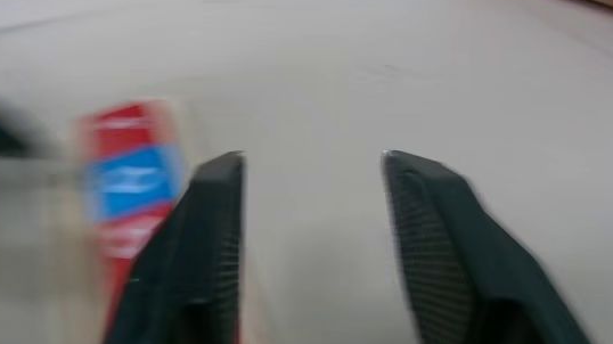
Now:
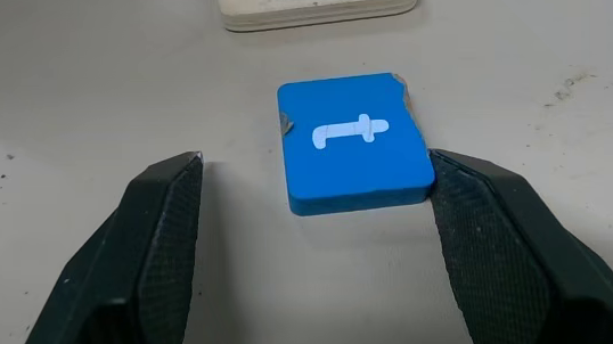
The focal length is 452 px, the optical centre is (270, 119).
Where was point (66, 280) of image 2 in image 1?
on the gripper
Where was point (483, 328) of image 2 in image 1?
on the gripper
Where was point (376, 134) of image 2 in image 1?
out of view
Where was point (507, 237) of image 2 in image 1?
on the gripper
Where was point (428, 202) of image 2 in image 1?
moved
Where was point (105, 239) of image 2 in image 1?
on the gripper
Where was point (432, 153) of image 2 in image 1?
on the gripper
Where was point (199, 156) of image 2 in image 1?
on the gripper
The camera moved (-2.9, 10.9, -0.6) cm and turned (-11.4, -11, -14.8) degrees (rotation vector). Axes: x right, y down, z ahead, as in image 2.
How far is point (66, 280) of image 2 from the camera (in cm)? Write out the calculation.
In image 1: it moves with the camera, so can't triangulate
Estimated depth ≈ 6.3 cm
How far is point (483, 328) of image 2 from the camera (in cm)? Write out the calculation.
In image 1: it moves with the camera, so can't triangulate
Estimated depth ≈ 7.7 cm
